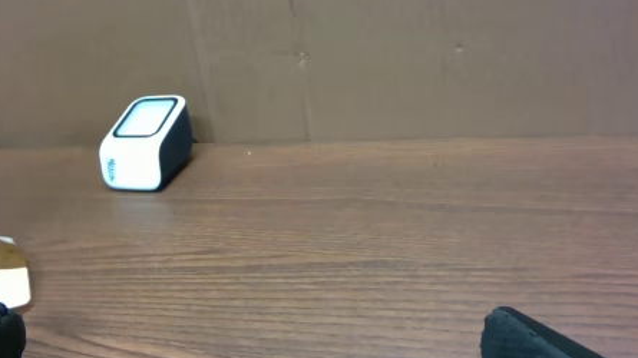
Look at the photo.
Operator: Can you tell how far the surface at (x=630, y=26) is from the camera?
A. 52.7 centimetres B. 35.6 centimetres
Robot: A. 52.7 centimetres
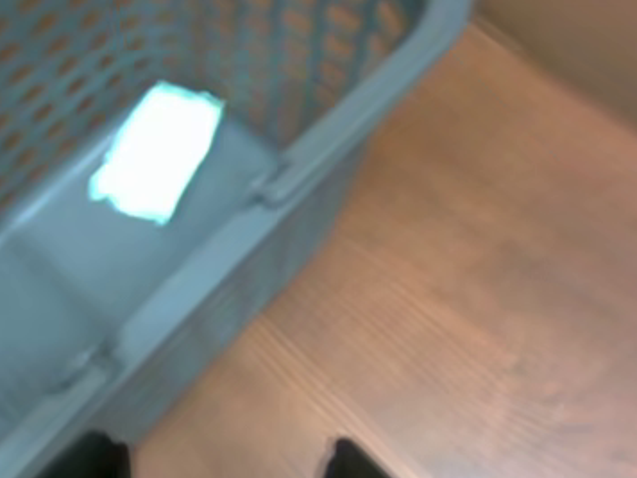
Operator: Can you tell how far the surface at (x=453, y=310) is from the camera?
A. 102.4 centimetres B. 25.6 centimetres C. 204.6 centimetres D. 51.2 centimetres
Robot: D. 51.2 centimetres
